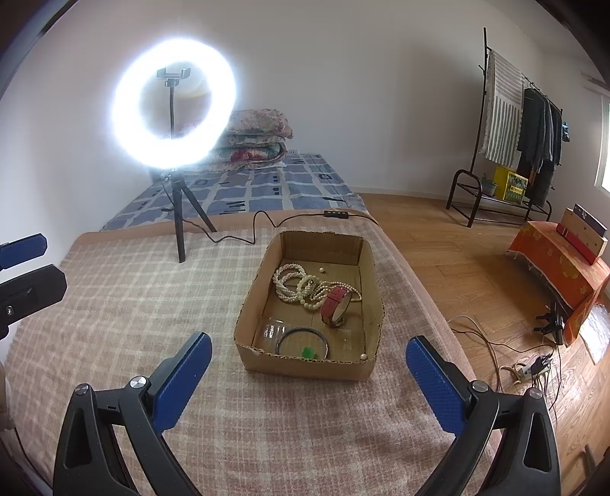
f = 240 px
[INFO] proximity winner the spot at pixel x=305, y=189 vs the spot at pixel x=453, y=198: The spot at pixel x=305, y=189.
[INFO] lens-to-spot at pixel x=448, y=398 distance: 6.3 cm.
[INFO] d(the spot at pixel x=453, y=198, the spot at pixel x=438, y=134): 63.0 cm.
[INFO] the spot at pixel x=438, y=134/the spot at pixel x=447, y=263 farther from lens: The spot at pixel x=438, y=134.
[INFO] the spot at pixel x=498, y=259 distance to camera: 111.5 cm.
[INFO] camera range to the spot at pixel x=471, y=110: 134.5 cm.
